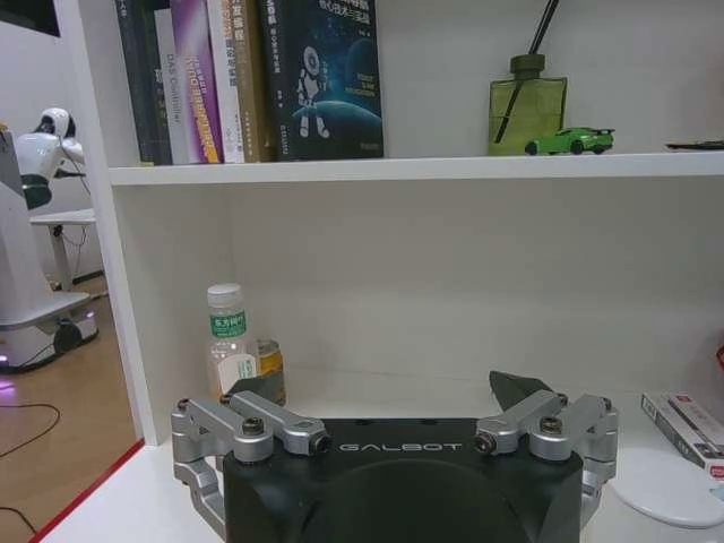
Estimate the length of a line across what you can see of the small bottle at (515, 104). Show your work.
Real span ≈ 8.9 cm
Edge pixels: (489, 104), (564, 106)
Apparent span = √((564 - 489)² + (106 - 104)²) = 75 px
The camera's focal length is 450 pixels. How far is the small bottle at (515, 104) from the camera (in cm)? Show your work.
Distance from the camera = focal length · real span / apparent span = 450 · 8.9 / 75 = 53.4 cm
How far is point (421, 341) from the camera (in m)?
0.700
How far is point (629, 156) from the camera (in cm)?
35.2
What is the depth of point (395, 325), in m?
0.703
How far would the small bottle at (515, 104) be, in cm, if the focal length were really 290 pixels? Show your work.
Distance from the camera = focal length · real span / apparent span = 290 · 8.9 / 75 = 34.4 cm
